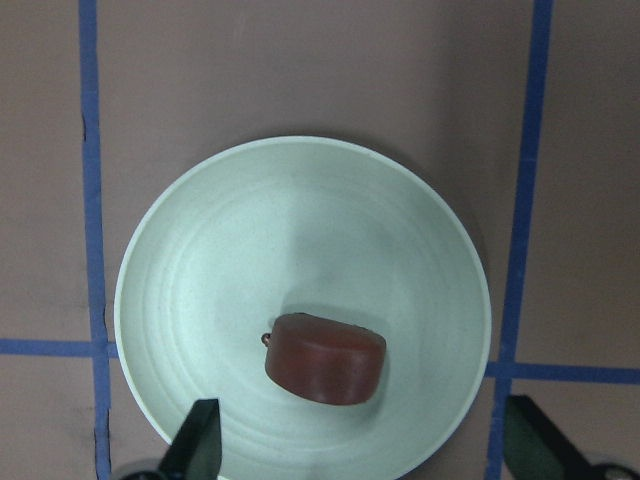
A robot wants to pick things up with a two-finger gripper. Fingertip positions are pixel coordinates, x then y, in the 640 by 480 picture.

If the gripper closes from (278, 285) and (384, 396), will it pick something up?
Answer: Yes

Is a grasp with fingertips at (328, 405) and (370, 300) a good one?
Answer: Yes

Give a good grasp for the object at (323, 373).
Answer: [[303, 401], [349, 291]]

